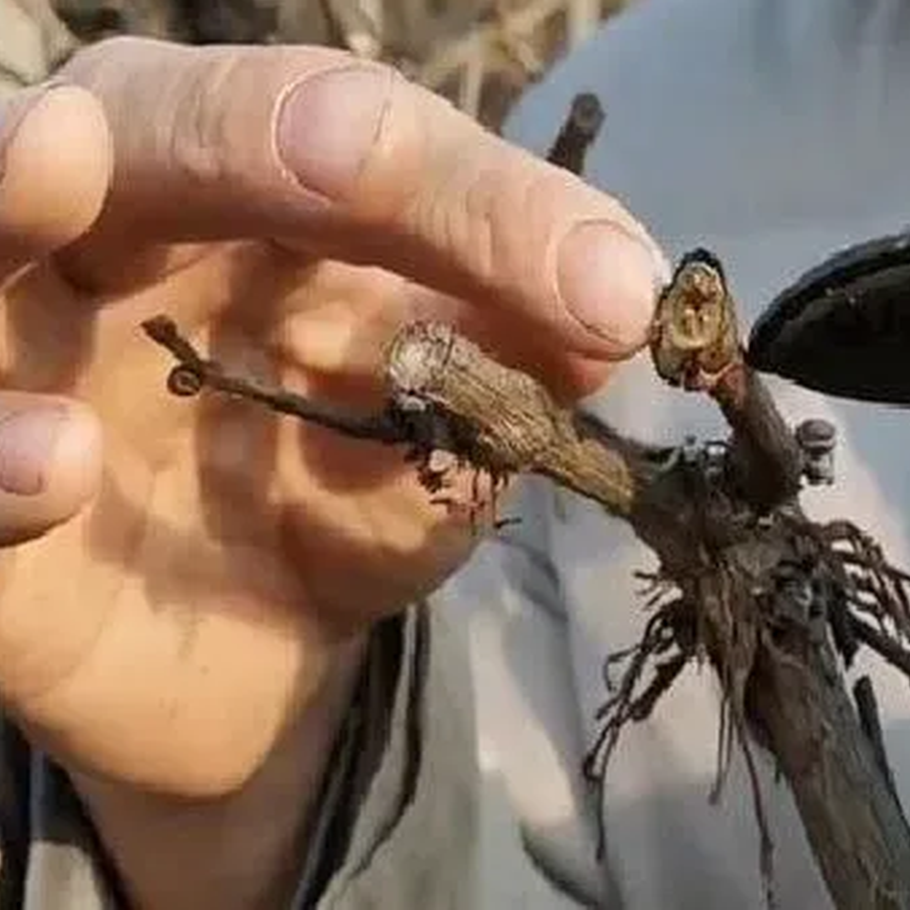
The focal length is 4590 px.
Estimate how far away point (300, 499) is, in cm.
56.7
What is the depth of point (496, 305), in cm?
51.2
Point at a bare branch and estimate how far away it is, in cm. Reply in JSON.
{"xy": [728, 378], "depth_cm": 48.9}
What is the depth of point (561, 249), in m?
0.502
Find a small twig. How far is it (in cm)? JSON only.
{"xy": [259, 391], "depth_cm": 51.4}
